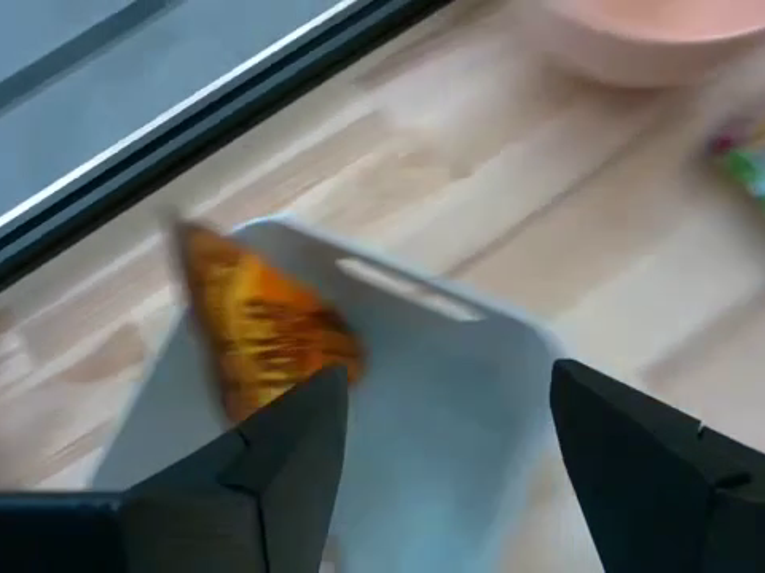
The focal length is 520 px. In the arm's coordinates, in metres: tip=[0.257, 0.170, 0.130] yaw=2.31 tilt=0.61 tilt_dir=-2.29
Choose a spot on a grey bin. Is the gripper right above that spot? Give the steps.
Grey bin: at (437, 416)
Going straight down, the gripper lands at: (449, 406)
Error right in the image ~ -0.005 m
Error up in the image ~ -0.004 m
Image right, in the arm's axes = (cos(yaw), sin(yaw)) = (cos(2.31), sin(2.31)) = (-0.674, 0.739)
Image up, in the arm's axes = (-sin(yaw), cos(yaw)) = (-0.739, -0.674)
Move = error right * image right + error up * image up = -0.005 * (-0.674, 0.739) + (-0.004) * (-0.739, -0.674) = (0.006, -0.001) m
Target = tip + move = (0.257, 0.170) + (0.006, -0.001) = (0.263, 0.169) m
Length of the move = sqrt(0.006**2 + (-0.001)**2) = 0.006 m
Lined up (within 0.02 m)? 0.006 < 0.02, so yes
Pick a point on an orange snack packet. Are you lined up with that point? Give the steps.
Orange snack packet: at (268, 323)
Going straight down, the gripper lands at: (449, 406)
Error right in the image ~ -0.063 m
Error up in the image ~ 0.026 m
Image right, in the arm's axes = (cos(yaw), sin(yaw)) = (cos(2.31), sin(2.31)) = (-0.674, 0.739)
Image up, in the arm's axes = (-sin(yaw), cos(yaw)) = (-0.739, -0.674)
Move = error right * image right + error up * image up = -0.063 * (-0.674, 0.739) + 0.026 * (-0.739, -0.674) = (0.023, -0.064) m
Target = tip + move = (0.257, 0.170) + (0.023, -0.064) = (0.280, 0.106) m
Length of the move = sqrt(0.023**2 + (-0.064)**2) = 0.068 m
Lined up (within 0.02 m)? 0.068 >= 0.02, so no
